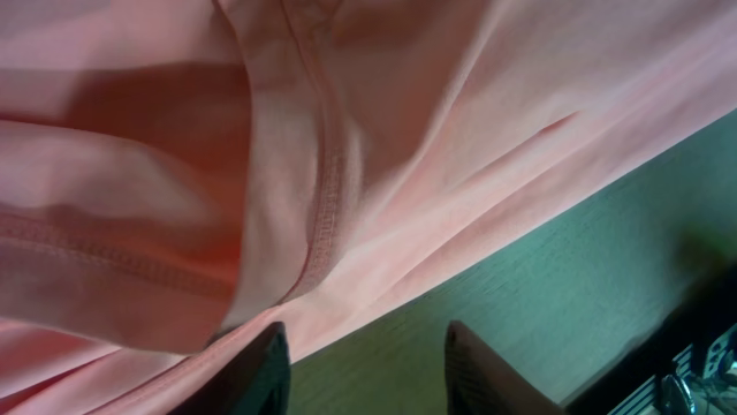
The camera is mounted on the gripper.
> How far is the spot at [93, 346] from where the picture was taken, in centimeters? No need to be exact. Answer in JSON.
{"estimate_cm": 12}
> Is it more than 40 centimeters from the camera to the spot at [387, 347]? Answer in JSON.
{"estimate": false}
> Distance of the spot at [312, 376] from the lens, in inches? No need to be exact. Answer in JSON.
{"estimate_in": 7}
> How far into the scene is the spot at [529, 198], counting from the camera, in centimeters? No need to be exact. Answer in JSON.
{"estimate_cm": 19}
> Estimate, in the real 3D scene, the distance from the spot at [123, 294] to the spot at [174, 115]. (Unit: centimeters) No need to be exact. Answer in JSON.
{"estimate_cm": 5}
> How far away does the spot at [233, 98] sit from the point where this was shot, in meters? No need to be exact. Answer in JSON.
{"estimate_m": 0.11}
